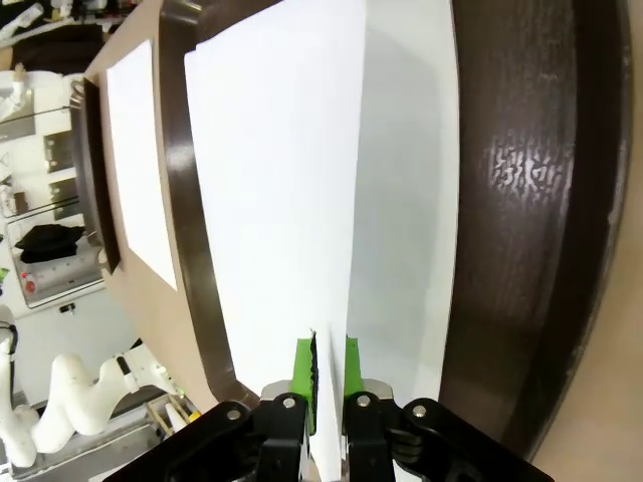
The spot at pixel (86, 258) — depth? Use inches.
136 in

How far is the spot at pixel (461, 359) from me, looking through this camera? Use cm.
16 cm

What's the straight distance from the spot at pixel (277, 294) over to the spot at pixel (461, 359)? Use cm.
12 cm

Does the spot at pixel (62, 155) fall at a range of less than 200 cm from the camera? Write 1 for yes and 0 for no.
0

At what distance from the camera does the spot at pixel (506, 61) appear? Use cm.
11 cm

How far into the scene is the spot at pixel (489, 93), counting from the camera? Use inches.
5 in

